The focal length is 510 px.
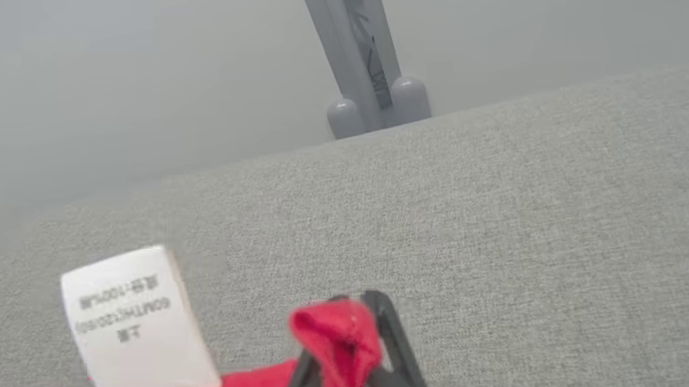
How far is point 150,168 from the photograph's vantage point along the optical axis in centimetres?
68.0

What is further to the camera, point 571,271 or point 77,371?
point 77,371

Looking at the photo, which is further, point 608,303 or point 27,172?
point 27,172

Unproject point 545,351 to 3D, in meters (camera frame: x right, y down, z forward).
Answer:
(0.065, 0.051, 0.159)

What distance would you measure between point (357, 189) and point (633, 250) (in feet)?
0.432

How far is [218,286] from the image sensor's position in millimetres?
235

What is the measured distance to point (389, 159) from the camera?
28.2cm

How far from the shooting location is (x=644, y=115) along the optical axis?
0.789 ft

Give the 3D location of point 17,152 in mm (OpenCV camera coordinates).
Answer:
(-440, -56, 682)

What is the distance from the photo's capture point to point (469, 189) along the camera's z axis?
0.235 m

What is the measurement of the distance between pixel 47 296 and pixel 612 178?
0.291m

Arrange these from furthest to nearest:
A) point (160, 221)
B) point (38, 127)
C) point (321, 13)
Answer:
point (38, 127)
point (321, 13)
point (160, 221)

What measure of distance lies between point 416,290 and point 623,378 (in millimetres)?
76

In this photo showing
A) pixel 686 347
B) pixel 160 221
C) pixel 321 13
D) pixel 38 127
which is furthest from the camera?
pixel 38 127

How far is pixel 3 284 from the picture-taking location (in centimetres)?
30.6

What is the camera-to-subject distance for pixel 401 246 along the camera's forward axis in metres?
0.218

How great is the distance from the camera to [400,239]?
22.2cm

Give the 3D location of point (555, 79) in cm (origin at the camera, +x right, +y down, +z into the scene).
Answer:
(23.0, -12.4, 55.7)

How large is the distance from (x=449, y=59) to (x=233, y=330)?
43.7cm

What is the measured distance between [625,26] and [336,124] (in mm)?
319

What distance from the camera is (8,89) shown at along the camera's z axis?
24.31 inches

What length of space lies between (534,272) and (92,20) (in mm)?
546
